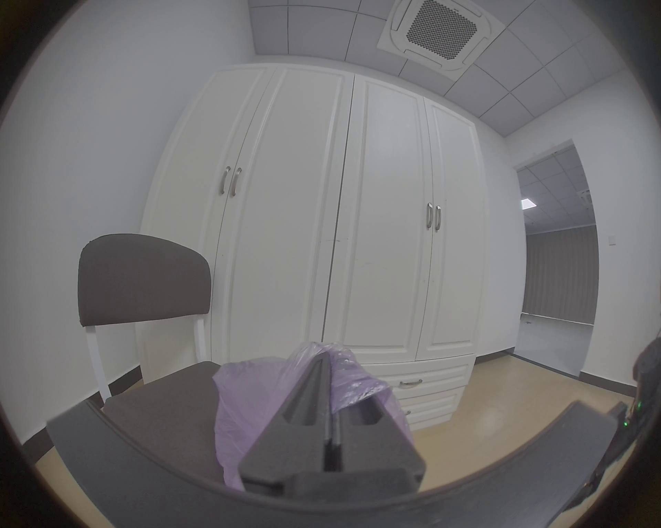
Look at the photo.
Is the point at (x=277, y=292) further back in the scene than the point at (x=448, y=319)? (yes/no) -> no
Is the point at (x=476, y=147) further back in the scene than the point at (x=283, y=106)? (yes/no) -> yes
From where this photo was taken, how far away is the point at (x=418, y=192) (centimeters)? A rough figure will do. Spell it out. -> sixty-six centimetres
